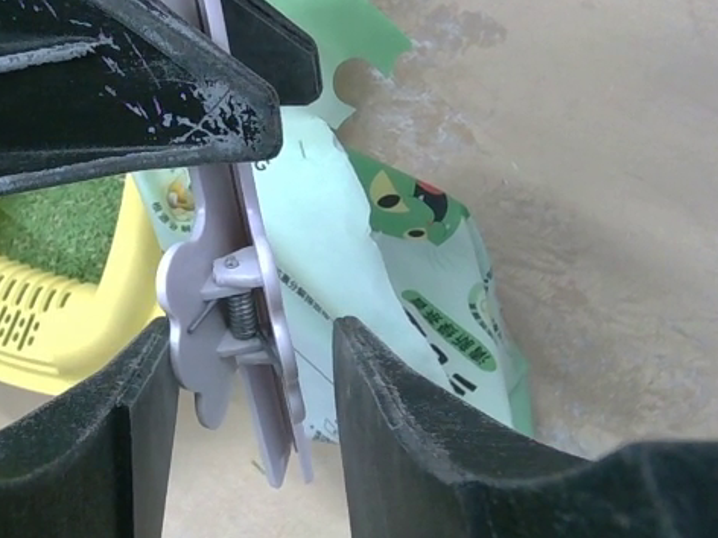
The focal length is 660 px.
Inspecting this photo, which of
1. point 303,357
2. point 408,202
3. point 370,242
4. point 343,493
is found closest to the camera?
point 370,242

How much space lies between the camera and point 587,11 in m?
0.474

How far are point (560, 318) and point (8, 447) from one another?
392mm

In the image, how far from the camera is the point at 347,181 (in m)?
0.275

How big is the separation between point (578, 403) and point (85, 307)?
0.995ft

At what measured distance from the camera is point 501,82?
475 millimetres

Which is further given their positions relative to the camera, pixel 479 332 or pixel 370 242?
pixel 479 332

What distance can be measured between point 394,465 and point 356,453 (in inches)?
1.18

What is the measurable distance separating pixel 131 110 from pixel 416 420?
0.074 meters

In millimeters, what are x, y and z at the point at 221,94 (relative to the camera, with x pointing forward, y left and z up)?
(113, 24, 30)

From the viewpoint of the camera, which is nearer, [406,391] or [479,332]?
[406,391]

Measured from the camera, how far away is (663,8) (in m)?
0.464

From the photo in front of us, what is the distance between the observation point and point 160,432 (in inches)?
4.40

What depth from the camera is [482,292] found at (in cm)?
33.7

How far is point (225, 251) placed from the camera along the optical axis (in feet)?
0.455

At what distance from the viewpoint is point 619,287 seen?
0.425 metres

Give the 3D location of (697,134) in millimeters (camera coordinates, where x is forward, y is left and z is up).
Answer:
(439, -207, 84)

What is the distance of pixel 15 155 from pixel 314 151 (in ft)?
0.581

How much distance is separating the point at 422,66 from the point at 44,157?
1.327ft

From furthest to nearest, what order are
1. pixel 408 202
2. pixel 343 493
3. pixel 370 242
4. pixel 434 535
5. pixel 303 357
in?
pixel 343 493 > pixel 408 202 > pixel 303 357 > pixel 370 242 > pixel 434 535

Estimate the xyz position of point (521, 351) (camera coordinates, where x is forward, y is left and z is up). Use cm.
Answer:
(42.7, -9.8, -5.1)

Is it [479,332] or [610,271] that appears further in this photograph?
[610,271]

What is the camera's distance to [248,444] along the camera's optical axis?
44.8 cm
